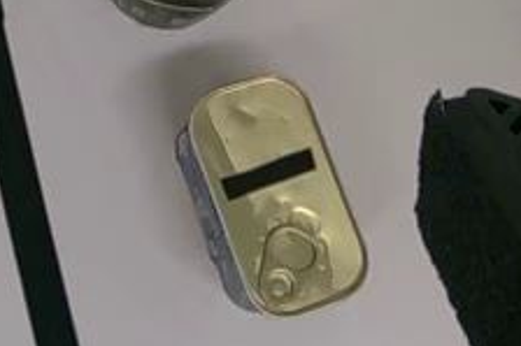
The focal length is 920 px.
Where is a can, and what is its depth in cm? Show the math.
Location: (277, 224)
Opposite edges: (225, 88), (309, 310)
Span in pixels = √((309 − 225)² + (310 − 88)²) = 237 px
Real span ≈ 9.9 cm
Depth = focal length × real span ÷ span in pixels = 920 × 9.9 ÷ 237 = 38.4 cm
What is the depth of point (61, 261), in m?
0.408
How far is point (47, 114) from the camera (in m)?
0.426
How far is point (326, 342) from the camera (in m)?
0.421
